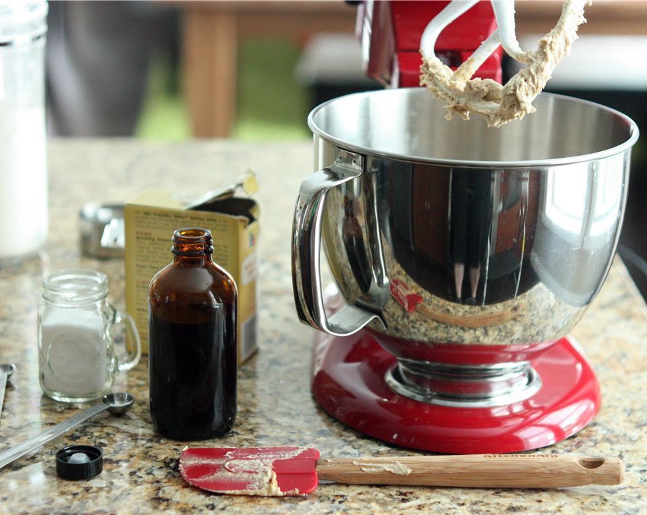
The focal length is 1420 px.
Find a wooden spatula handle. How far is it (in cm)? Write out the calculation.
Location: (475, 470)
Edge pixels: (317, 470), (622, 470)
Size in the image = 622 - 317 = 305 px
Physical size ≈ 18.8 cm
Distance from the camera = focal length · physical size / size in the image = 1420 · 18.8 / 305 = 87.5 cm
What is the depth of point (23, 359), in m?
1.04
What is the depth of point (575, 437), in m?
0.95
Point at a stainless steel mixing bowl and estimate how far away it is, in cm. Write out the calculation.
Location: (461, 231)
Edge pixels: (292, 254), (624, 207)
Size in the image = √((624 - 292)² + (254 - 207)²) = 335 px
Physical size ≈ 21.1 cm
Distance from the camera = focal length · physical size / size in the image = 1420 · 21.1 / 335 = 89.4 cm
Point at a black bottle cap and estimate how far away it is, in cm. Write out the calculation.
Location: (77, 465)
Edge pixels: (56, 464), (103, 459)
Size in the image = √((103 - 56)² + (464 - 459)²) = 47 px
Physical size ≈ 2.9 cm
Distance from the camera = focal length · physical size / size in the image = 1420 · 2.9 / 47 = 87.6 cm
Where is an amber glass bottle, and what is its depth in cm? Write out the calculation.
Location: (193, 342)
Edge pixels: (193, 228), (193, 438)
Size in the image = 438 - 228 = 210 px
Physical size ≈ 13.4 cm
Distance from the camera = focal length · physical size / size in the image = 1420 · 13.4 / 210 = 90.6 cm
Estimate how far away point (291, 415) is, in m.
0.97
